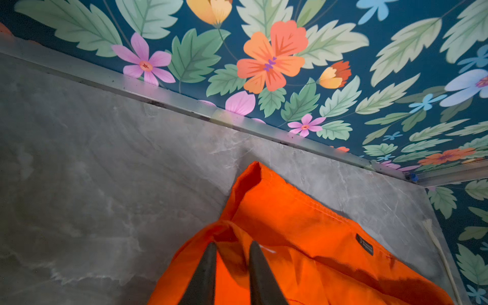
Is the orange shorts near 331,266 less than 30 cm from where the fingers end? Yes.
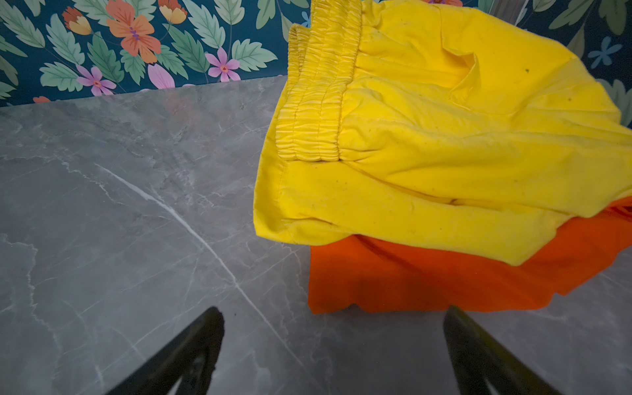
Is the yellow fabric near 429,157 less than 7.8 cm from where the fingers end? No.
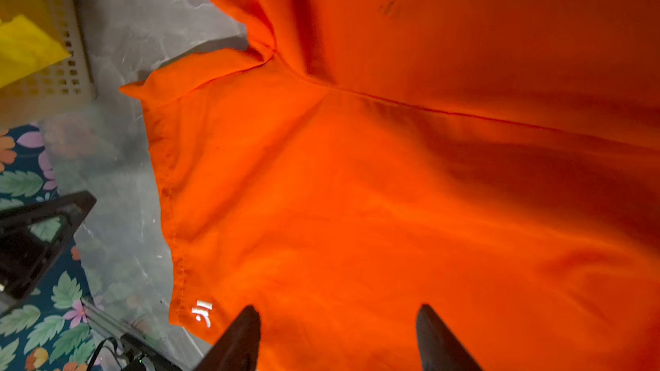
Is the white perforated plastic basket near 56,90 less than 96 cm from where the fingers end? Yes.
